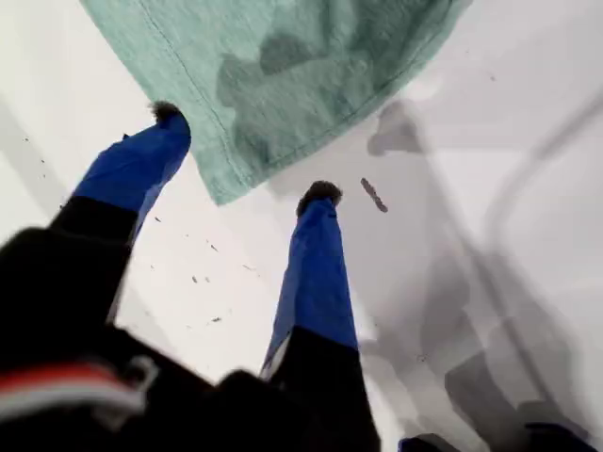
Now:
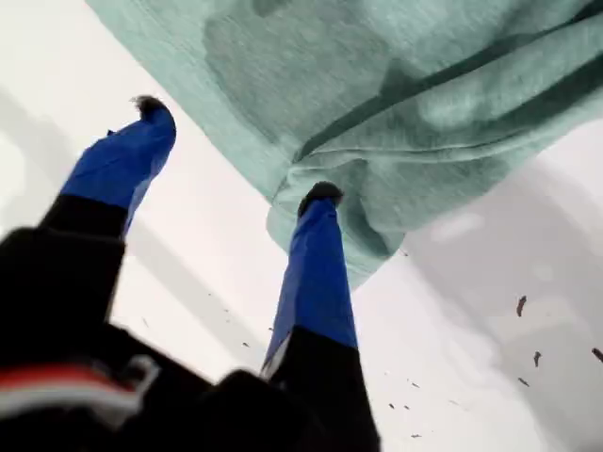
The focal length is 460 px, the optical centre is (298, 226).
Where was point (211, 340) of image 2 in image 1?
[31, 212]
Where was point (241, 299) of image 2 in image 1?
[52, 154]
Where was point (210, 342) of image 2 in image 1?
[31, 215]
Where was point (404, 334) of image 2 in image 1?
[197, 190]
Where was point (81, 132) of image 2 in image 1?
out of view
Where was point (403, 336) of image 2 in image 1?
[196, 192]
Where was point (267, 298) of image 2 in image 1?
[74, 150]
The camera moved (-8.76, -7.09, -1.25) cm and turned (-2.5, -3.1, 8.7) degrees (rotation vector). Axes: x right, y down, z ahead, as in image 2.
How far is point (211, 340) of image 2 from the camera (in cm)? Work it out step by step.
Match in image 1: (31, 212)
Lens distortion: small
With the camera's turn undone = (31, 212) rotated by (2.5, 3.1, -8.7) degrees = (63, 230)
Shift in x = 63 - 211 = -148 px
Pixels from centre = 63 - 298 = -235 px
Depth = (focal length × move right - pixels from centre × move ahead) / shift = (460 × (-8.76) - (-235) × (-1.25)) / (-148) = (-4029.6 - 293.75) / (-148) = -4323.35 / (-148) = 29.2 cm
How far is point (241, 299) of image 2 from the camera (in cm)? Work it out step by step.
Match in image 1: (52, 154)
Lens distortion: small
With the camera's turn undone = (52, 154) rotated by (2.5, 3.1, -8.7) degrees = (72, 171)
Shift in x = 72 - 241 = -169 px
Pixels from centre = 72 - 298 = -226 px
Depth = (focal length × move right - pixels from centre × move ahead) / shift = (460 × (-8.76) - (-226) × (-1.25)) / (-169) = (-4029.6 - 282.5) / (-169) = -4312.1 / (-169) = 25.5 cm
